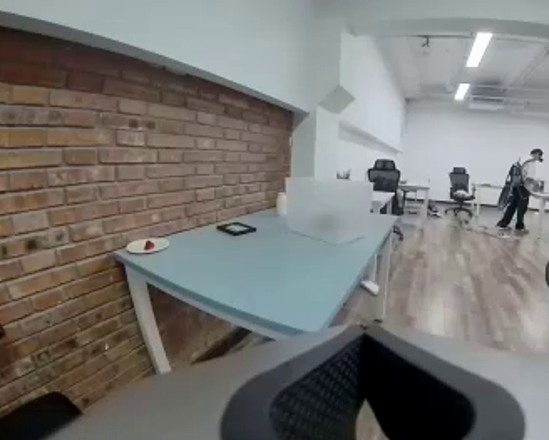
<question>I'm wondering how far point (439, 266) is from point (215, 114). (in meters) Leave out the unit.</question>
<answer>2.46</answer>
<question>Depth estimate for point (340, 44), please. (in meters) Leave out the unit.</question>
<answer>1.42</answer>
<question>Depth of point (439, 266) from the viewer (meters)? Leave out the unit.</question>
<answer>2.22</answer>
<question>Estimate how far point (148, 246) lies from point (439, 209) in the physical scene. (in meters) Leave out the unit.</question>
<answer>5.66</answer>
<question>Who's farther from the camera here, point (205, 318) or point (439, 209)?</question>
<answer>point (439, 209)</answer>
<question>Is point (206, 238) at less than 2 metres from the camera?</question>
<answer>Yes.</answer>
<question>Does point (215, 114) appear closer to the camera than point (148, 246) in this picture?</question>
<answer>No.</answer>
